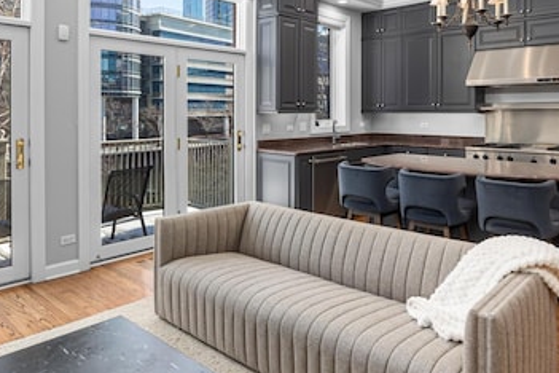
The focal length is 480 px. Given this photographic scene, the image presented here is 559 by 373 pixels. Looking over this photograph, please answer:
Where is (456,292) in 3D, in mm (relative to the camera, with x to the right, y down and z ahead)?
(748, 437, 2030)

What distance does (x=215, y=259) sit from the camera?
3011 mm

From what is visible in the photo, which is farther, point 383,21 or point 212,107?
point 383,21

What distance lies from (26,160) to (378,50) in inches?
180

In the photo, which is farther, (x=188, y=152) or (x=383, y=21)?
(x=383, y=21)

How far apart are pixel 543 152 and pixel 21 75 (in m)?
4.84

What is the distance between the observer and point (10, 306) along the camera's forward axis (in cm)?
343

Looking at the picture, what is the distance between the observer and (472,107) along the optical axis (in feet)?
18.4

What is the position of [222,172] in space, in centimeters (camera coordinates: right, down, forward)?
(-59, -16, 516)

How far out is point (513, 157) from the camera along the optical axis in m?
5.01

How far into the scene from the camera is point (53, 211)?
390 cm

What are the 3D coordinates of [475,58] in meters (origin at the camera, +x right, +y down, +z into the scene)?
(2.37, -1.54, 5.47)

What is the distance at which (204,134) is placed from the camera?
4898 millimetres

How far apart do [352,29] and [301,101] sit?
1.90 meters

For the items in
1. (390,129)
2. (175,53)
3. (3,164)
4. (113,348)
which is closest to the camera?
(113,348)

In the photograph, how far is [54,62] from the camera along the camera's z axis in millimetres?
3729

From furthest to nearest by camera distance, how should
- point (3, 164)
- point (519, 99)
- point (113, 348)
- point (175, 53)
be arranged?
point (519, 99)
point (175, 53)
point (3, 164)
point (113, 348)

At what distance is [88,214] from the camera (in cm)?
408

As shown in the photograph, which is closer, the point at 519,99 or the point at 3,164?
the point at 3,164

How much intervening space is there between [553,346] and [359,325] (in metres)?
0.88

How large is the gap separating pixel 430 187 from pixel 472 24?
1312 mm

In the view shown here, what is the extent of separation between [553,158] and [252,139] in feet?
10.4

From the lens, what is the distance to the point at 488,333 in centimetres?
154
